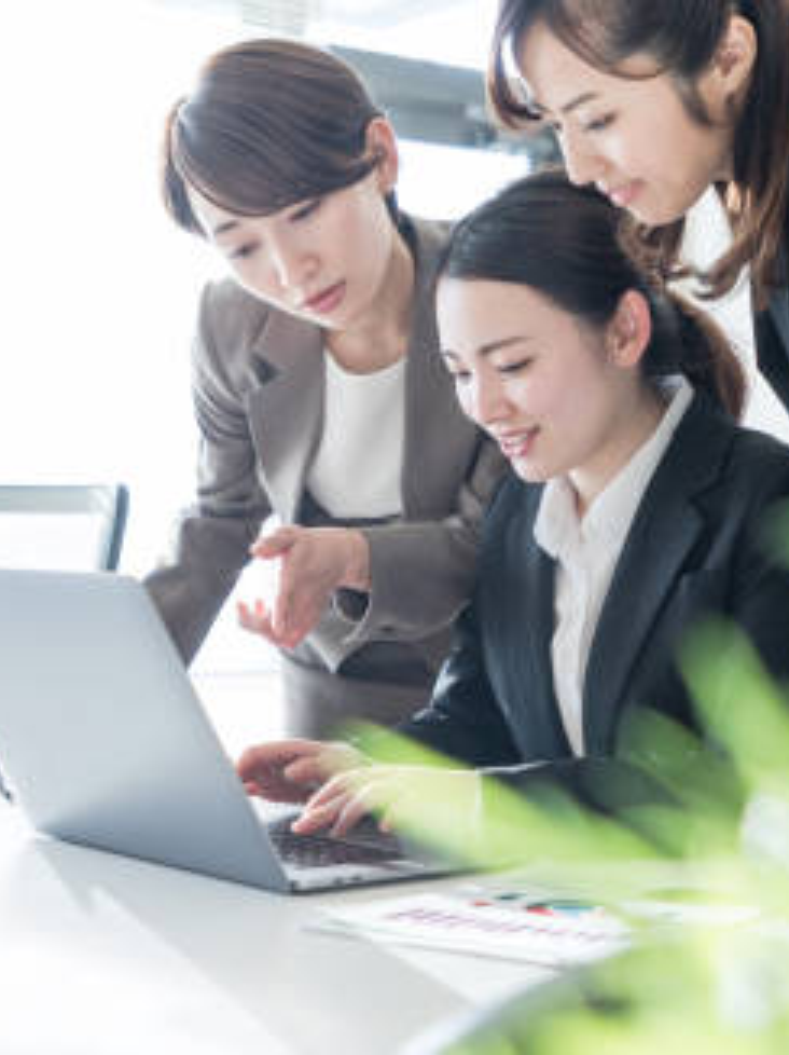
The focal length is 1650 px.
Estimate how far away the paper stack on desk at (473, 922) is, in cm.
98.6
